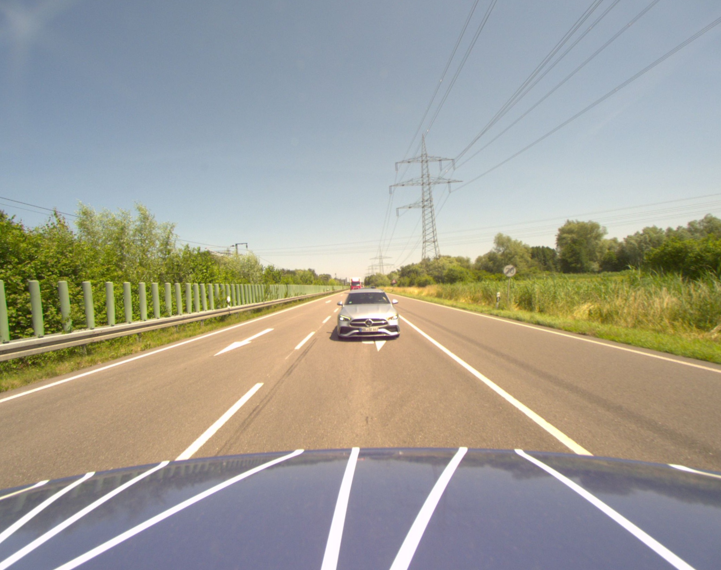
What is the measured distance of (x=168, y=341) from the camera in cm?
1044

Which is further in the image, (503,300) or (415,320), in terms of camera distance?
(503,300)

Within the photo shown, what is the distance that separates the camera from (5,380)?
6.16 m

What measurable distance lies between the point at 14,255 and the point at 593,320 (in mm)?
17806

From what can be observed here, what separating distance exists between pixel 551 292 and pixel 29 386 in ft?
56.3

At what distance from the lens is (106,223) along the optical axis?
15.7 meters

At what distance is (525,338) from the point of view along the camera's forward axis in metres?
9.43

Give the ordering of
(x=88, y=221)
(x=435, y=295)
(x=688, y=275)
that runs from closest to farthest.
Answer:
(x=88, y=221) < (x=688, y=275) < (x=435, y=295)

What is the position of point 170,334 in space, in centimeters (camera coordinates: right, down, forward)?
(-698, 183, 1155)

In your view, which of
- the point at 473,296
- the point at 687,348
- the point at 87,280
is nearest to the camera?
the point at 687,348

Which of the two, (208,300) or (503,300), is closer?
(208,300)

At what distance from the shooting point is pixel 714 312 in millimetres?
8260

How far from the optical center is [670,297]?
9243 mm

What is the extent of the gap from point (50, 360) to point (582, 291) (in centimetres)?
1839

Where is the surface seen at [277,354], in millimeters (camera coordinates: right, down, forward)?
(-2148, 1786, 8128)

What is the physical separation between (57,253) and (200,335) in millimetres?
4922

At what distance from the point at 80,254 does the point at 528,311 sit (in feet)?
67.0

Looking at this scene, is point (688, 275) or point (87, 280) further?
point (688, 275)

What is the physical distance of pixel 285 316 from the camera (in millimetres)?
18803

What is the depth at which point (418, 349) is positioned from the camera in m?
8.19

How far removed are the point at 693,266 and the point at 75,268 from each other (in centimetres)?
2584

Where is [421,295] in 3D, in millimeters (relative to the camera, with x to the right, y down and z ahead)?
(7149, 1224, 37430)

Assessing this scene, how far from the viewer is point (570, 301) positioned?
14.0 metres
